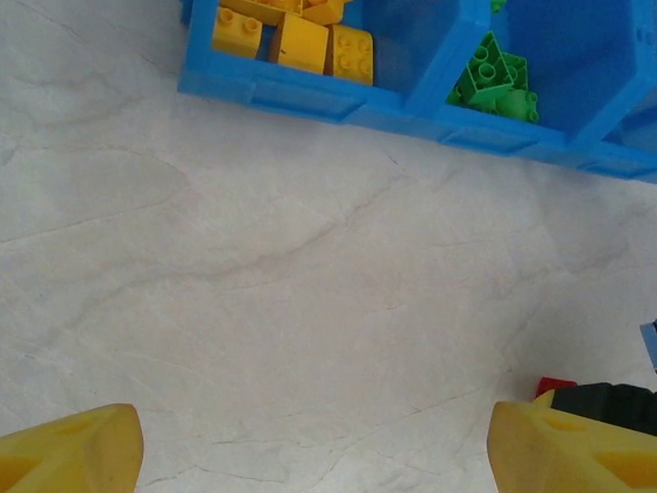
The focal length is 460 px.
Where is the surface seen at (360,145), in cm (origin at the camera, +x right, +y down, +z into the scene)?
(2.4, -7.7, 35.3)

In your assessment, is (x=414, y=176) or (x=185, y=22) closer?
(x=185, y=22)

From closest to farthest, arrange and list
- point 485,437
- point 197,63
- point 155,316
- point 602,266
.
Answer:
point 197,63, point 155,316, point 485,437, point 602,266

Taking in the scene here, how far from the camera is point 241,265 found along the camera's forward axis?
303mm

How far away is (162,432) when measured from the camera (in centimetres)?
26.9

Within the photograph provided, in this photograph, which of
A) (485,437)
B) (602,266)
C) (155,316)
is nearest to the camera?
(155,316)

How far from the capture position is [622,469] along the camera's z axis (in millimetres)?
72

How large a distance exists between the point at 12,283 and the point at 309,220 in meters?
0.186

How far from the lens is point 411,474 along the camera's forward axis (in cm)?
33.6

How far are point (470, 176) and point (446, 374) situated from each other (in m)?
0.166

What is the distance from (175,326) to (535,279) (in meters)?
0.310

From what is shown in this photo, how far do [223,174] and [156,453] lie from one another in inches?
7.08

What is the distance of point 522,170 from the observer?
422 millimetres

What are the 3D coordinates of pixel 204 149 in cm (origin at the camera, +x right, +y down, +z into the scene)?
(-8.3, -6.4, 30.2)

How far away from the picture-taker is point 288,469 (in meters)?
0.298

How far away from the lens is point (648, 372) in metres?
0.461

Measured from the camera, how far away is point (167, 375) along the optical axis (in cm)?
27.5

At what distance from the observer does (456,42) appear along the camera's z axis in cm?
27.2

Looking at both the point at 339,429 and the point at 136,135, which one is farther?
the point at 339,429

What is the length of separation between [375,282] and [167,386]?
162 millimetres

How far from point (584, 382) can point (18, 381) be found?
44.6cm

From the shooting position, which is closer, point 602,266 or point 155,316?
point 155,316

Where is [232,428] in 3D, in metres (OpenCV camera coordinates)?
(-0.061, 0.116, 0.287)
